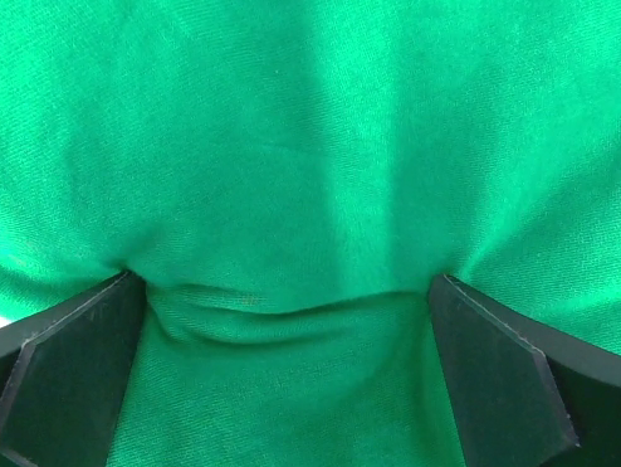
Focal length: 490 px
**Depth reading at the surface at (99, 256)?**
~12.1 cm

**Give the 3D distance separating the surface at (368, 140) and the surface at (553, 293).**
~6.3 cm

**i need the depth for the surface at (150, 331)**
~13.5 cm

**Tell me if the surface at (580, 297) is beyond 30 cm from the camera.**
No

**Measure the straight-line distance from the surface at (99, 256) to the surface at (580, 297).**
~12.3 cm

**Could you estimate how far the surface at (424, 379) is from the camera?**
~13.8 cm

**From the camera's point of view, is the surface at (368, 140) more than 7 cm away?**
Yes

